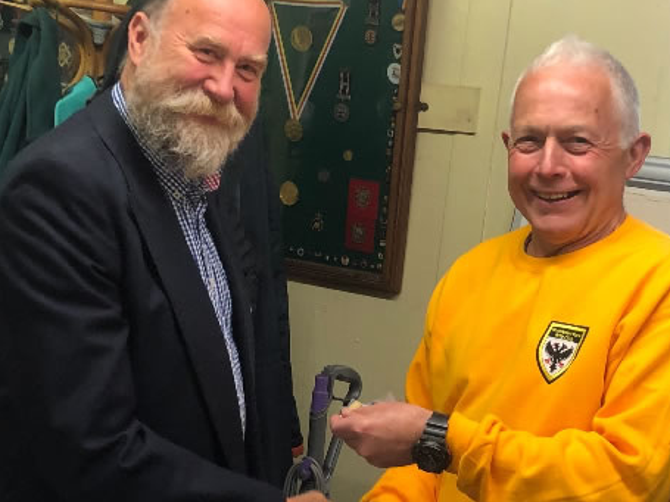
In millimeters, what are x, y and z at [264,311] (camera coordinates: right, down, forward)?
(-149, 127, 1801)

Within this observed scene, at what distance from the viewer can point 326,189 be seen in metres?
2.31

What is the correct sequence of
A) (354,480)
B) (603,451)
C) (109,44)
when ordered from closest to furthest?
(603,451) → (109,44) → (354,480)

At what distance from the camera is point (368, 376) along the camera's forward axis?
7.71ft

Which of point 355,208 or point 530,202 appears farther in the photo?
point 355,208

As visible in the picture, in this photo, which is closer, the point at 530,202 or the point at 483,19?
the point at 530,202

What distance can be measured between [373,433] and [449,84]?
3.84 feet

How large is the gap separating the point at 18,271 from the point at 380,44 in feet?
4.25

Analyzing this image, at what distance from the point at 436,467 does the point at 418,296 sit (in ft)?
3.57

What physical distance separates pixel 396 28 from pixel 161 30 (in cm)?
92

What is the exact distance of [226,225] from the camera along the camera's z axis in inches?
57.5

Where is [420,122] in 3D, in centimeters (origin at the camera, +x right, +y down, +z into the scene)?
(22, -33, 220)

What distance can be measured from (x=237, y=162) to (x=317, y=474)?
2.31 feet

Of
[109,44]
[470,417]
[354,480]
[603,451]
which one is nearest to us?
[603,451]

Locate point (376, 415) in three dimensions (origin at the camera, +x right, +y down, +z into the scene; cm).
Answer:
(6, 24, 126)

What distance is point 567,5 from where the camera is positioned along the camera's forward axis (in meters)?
2.02

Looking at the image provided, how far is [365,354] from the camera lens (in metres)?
2.35

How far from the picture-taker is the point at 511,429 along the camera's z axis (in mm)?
1217

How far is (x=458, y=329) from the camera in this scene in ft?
4.47

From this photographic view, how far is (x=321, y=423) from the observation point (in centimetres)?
157

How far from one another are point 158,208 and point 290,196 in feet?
3.61

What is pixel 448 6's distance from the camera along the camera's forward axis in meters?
2.14

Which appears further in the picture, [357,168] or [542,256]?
[357,168]
